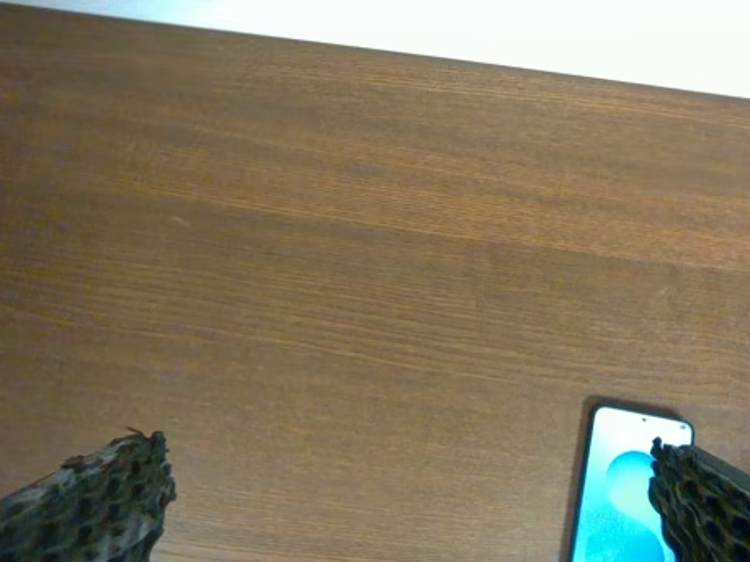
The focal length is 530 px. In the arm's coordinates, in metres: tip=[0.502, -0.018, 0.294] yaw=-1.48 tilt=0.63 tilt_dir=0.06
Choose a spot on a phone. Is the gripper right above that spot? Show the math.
Phone: at (620, 548)
Spot straight below the gripper: (410, 400)
Gap right in the picture ~ 0.153 m
Gap up in the picture ~ -0.103 m
Picture right, in the arm's axes = (cos(yaw), sin(yaw)) = (cos(-1.48), sin(-1.48)) = (0.091, -0.996)
Picture up, in the arm's axes = (-sin(yaw), cos(yaw)) = (0.996, 0.091)
Move = gap right * picture right + gap up * picture up = 0.153 * (0.091, -0.996) + (-0.103) * (0.996, 0.091) = (-0.089, -0.162) m
Target = tip + move = (0.502, -0.018) + (-0.089, -0.162) = (0.413, -0.180) m
Length of the move = sqrt((-0.089)**2 + (-0.162)**2) = 0.185 m
Lined up (within 0.02 m)? 0.185 >= 0.02, so no
